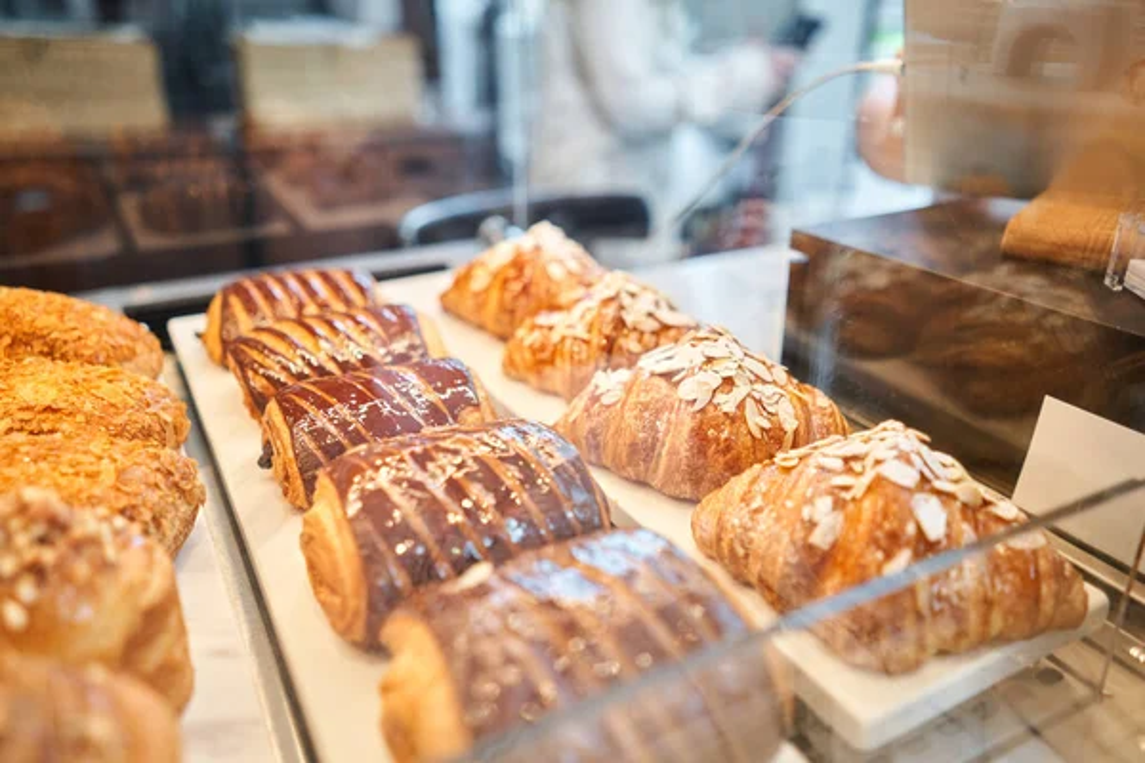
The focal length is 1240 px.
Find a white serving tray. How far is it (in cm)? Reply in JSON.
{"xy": [359, 678], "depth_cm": 42.6}
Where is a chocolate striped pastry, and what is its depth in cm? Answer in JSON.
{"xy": [439, 514], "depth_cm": 44.2}
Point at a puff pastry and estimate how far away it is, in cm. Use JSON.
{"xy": [880, 536], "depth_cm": 43.3}
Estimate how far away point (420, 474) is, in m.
0.454
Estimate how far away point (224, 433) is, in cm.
58.0
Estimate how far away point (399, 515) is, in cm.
43.7
